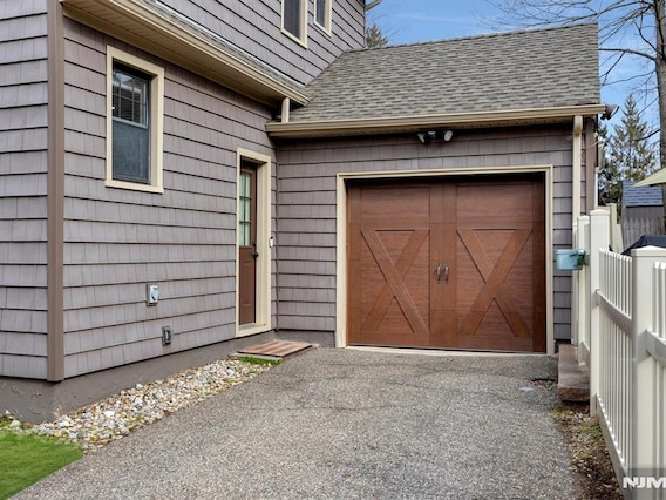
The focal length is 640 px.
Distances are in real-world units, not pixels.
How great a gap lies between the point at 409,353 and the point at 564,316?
5.92 ft

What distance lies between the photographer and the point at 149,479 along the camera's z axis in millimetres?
3659

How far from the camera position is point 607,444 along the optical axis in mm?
3664

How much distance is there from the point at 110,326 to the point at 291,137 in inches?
146

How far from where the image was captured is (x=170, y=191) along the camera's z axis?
20.3 ft

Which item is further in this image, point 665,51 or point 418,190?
point 665,51

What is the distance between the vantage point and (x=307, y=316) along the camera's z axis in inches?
322

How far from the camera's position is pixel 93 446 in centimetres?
439

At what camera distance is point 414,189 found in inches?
314

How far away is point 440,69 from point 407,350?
159 inches

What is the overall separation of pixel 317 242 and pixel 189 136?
2.36 m

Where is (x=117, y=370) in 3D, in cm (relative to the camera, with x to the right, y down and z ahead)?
(-187, 104, 551)

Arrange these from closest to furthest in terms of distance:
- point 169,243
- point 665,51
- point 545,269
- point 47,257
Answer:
point 47,257
point 169,243
point 545,269
point 665,51

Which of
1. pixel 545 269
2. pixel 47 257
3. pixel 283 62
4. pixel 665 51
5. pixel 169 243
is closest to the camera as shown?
pixel 47 257

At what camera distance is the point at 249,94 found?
24.9 feet

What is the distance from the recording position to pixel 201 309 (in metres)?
6.64

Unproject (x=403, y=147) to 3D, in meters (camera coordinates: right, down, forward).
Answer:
(0.86, -1.25, 7.83)

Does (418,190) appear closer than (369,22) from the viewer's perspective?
Yes

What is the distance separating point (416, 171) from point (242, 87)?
90.4 inches

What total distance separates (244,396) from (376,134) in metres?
3.81

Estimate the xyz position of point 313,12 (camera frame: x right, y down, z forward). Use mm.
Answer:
(-297, -3631, 9777)

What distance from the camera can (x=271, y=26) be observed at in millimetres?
8406
